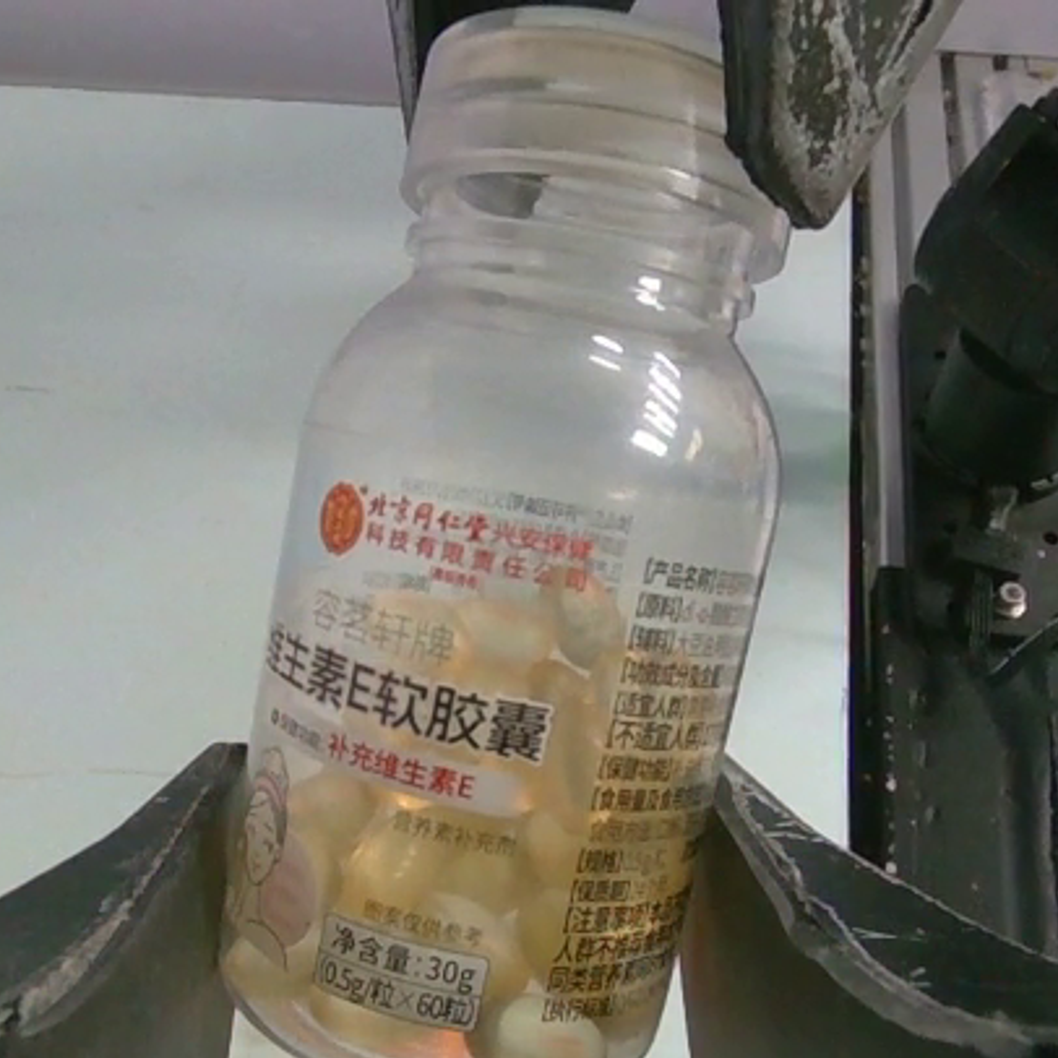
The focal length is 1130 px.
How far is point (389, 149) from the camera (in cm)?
63.8
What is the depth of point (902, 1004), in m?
0.066
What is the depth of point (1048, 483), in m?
0.460
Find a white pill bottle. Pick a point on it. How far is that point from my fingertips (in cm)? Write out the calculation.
Where the fingertips would meet: pixel (475, 770), depth ≈ 14.9 cm
White pill bottle: pixel (538, 467), depth ≈ 9.8 cm
Ahead = object depth - fingertip depth = 9.8 - 14.9 = -5.1 cm
Right of the fingertips ≈ 0.6 cm
Down from the fingertips ≈ -3.3 cm
Distance = √(ahead² + right² + down²) = √((-5.1)² + 0.6² + (-3.3)²) = 6.1 cm
